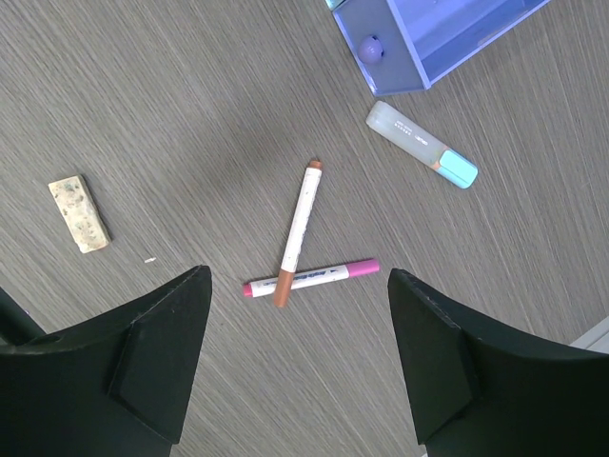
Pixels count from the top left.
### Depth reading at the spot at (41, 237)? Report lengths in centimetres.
27.0

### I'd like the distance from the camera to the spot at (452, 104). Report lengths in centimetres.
33.1

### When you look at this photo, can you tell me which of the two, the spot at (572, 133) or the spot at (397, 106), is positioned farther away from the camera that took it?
spot at (572, 133)

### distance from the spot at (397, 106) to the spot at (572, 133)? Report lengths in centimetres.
19.9

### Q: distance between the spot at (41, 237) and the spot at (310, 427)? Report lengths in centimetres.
29.4

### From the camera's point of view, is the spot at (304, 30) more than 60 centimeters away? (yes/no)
No

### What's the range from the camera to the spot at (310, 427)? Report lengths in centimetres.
37.1

